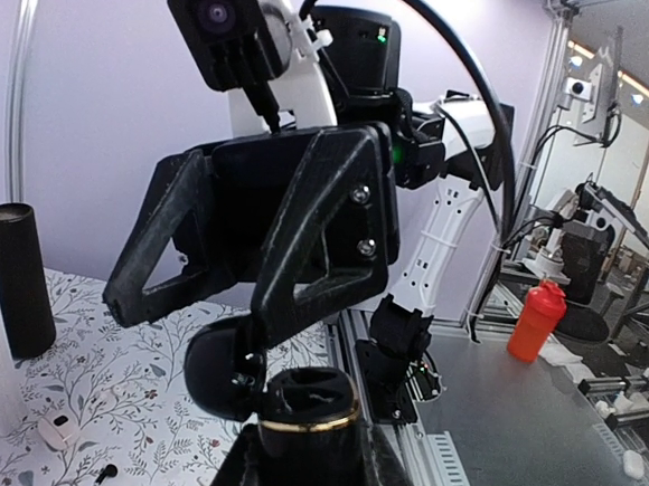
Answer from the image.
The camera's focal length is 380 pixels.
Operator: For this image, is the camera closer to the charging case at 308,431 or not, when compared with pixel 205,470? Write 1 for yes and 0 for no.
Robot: 1
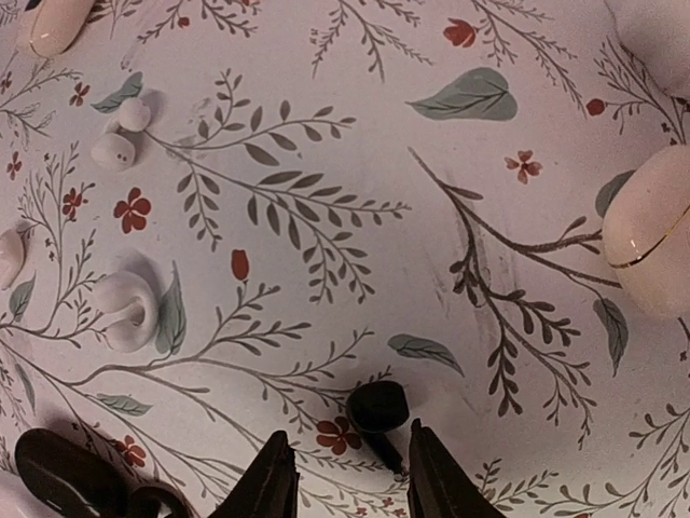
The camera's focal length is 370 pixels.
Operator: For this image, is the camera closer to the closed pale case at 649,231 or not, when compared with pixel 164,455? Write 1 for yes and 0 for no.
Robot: 1
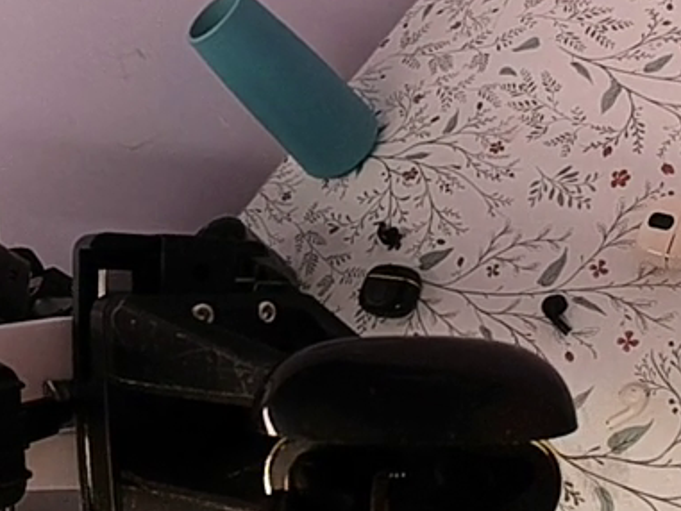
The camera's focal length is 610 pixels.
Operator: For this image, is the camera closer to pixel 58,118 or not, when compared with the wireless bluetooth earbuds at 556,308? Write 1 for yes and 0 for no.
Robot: 0
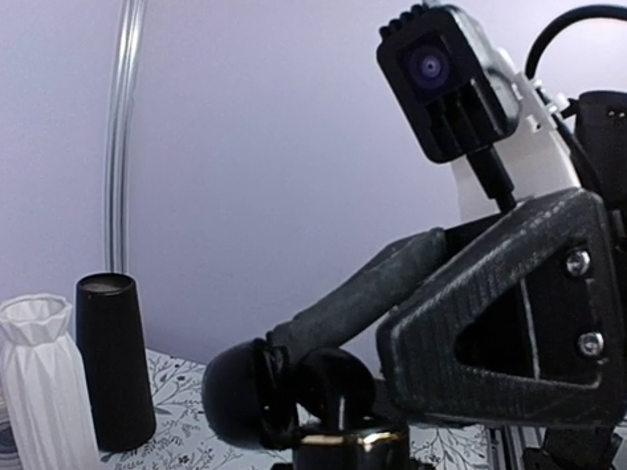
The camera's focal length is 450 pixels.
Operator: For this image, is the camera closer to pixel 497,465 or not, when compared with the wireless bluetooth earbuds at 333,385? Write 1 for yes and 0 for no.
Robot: 0
